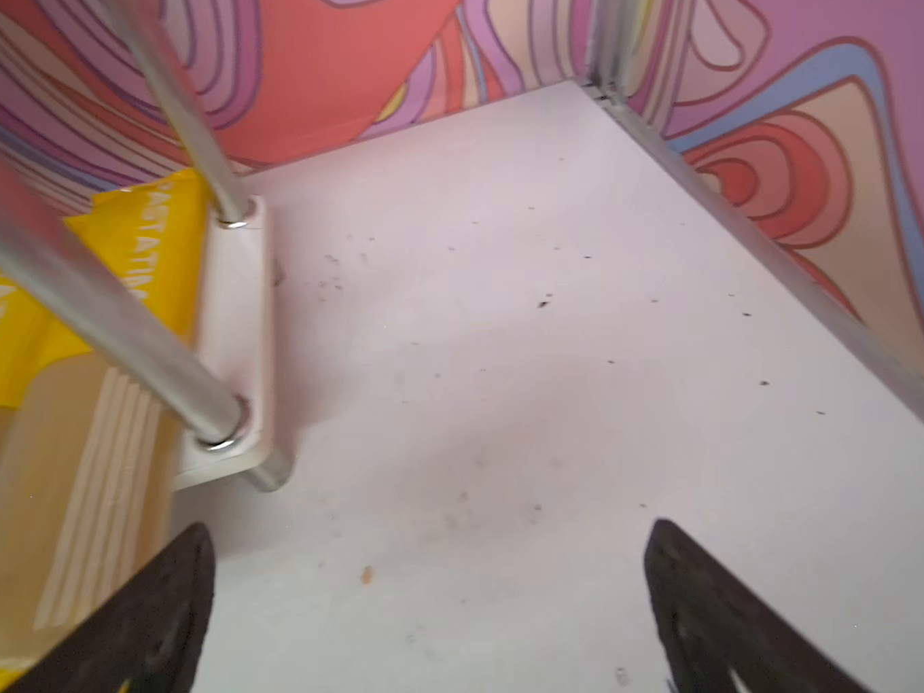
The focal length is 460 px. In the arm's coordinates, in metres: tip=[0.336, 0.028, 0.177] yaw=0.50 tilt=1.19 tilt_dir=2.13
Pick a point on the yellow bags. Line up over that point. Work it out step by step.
Yellow bags: at (15, 446)
Going straight down, the gripper lands at: (469, 637)
Gap right in the picture ≈ -0.194 m
Gap up in the picture ≈ 0.062 m
Picture right, in the arm's axes = (cos(yaw), sin(yaw)) = (cos(0.50), sin(0.50)) = (0.878, 0.479)
Picture up, in the arm's axes = (-sin(yaw), cos(yaw)) = (-0.479, 0.878)
Move = gap right · picture right + gap up · picture up = -0.194 · (0.878, 0.479) + 0.062 · (-0.479, 0.878) = (-0.200, -0.038) m
Goal = tip + move = (0.336, 0.028) + (-0.200, -0.038) = (0.136, -0.010) m
Distance to move = √((-0.200)² + (-0.038)²) = 0.204 m
Lined up before the move (within 0.02 m)? 0.204 ≥ 0.02, so no
